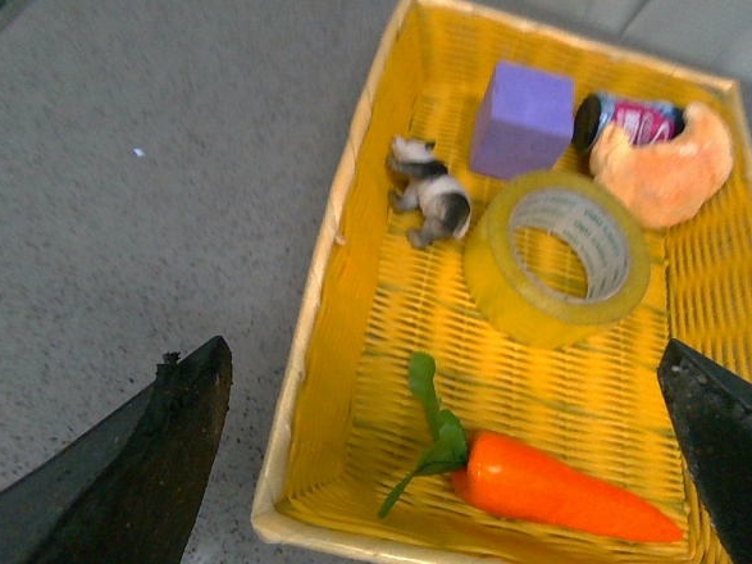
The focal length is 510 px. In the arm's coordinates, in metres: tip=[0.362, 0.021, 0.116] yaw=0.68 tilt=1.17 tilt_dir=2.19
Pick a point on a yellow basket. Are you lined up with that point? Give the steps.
Yellow basket: pixel (383, 300)
Going straight down, the gripper lands at: (351, 510)
Offset right in the image ≈ 0.017 m
Offset up in the image ≈ 0.130 m
Image right, in the arm's axes = (cos(yaw), sin(yaw)) = (cos(0.68), sin(0.68)) = (0.778, 0.629)
Image up, in the arm's axes = (-sin(yaw), cos(yaw)) = (-0.629, 0.778)
Move = offset right × image right + offset up × image up = 0.017 × (0.778, 0.629) + 0.130 × (-0.629, 0.778) = (-0.069, 0.112) m
Target = tip + move = (0.362, 0.021) + (-0.069, 0.112) = (0.293, 0.133) m
Length of the move = √((-0.069)² + 0.112²) = 0.132 m
Lined up (within 0.02 m)? 0.132 ≥ 0.02, so no
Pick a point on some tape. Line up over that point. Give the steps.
Tape: pixel (563, 204)
Going straight down, the gripper lands at: (351, 510)
Offset right in the image ≈ 0.131 m
Offset up in the image ≈ 0.196 m
Image right, in the arm's axes = (cos(yaw), sin(yaw)) = (cos(0.68), sin(0.68)) = (0.778, 0.629)
Image up, in the arm's axes = (-sin(yaw), cos(yaw)) = (-0.629, 0.778)
Move = offset right × image right + offset up × image up = 0.131 × (0.778, 0.629) + 0.196 × (-0.629, 0.778) = (-0.021, 0.235) m
Target = tip + move = (0.362, 0.021) + (-0.021, 0.235) = (0.341, 0.256) m
Length of the move = √((-0.021)² + 0.235²) = 0.236 m
Lined up already (within 0.02 m)? 0.236 ≥ 0.02, so no
